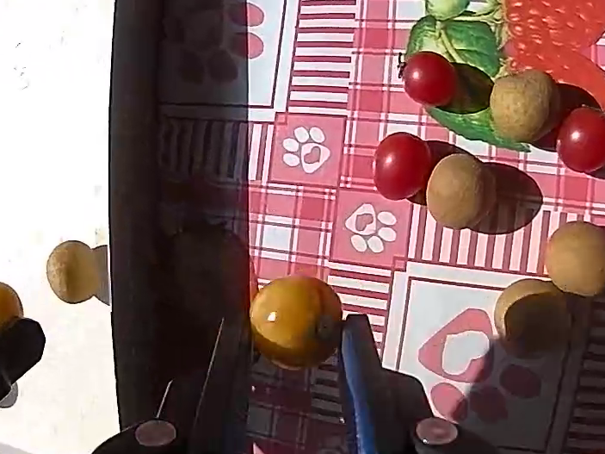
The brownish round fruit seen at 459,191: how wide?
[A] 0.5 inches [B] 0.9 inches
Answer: [B]
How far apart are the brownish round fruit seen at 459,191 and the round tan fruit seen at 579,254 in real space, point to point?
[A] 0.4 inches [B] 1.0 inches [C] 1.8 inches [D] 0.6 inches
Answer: [C]
